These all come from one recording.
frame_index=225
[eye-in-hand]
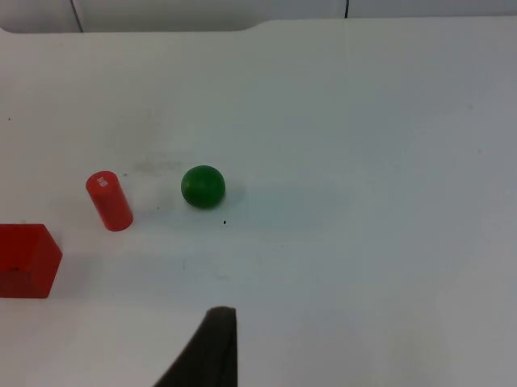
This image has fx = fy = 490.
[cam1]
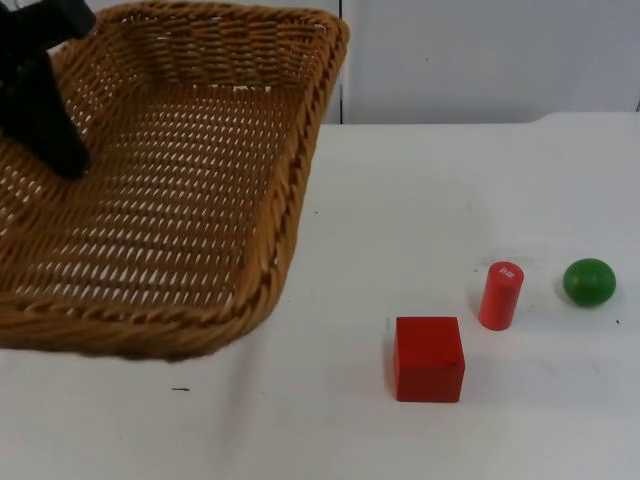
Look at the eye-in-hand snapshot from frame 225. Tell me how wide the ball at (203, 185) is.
It's about 1.7 in across.

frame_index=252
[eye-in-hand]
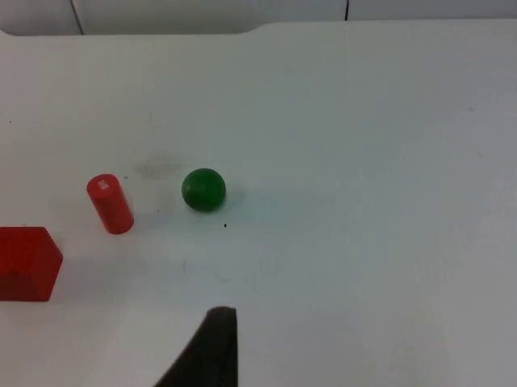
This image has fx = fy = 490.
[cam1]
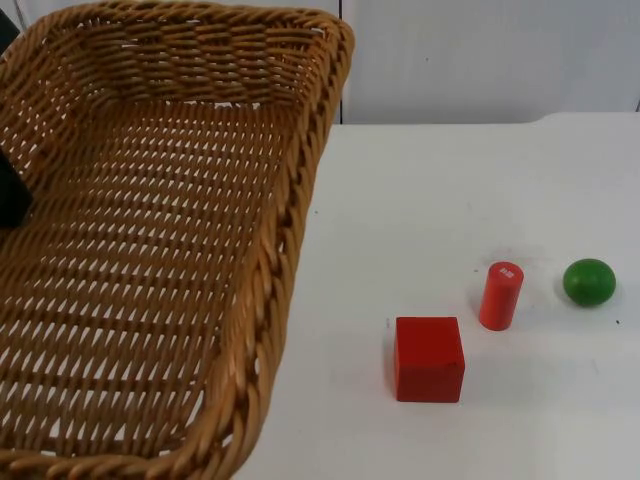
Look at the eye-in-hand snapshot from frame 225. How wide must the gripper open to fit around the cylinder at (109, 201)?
Probably around 1.1 in.

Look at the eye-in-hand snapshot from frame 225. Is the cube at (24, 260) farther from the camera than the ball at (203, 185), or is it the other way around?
The ball, I'd say.

